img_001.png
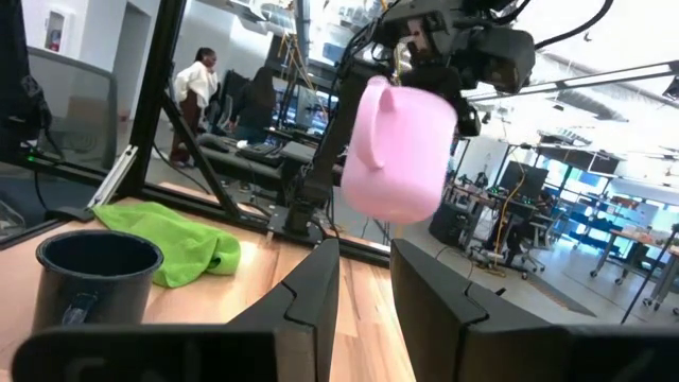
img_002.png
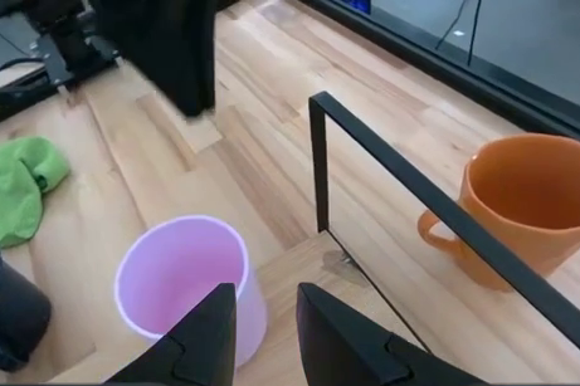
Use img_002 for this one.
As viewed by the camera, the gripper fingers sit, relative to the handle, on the left.
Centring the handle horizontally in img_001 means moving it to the right.
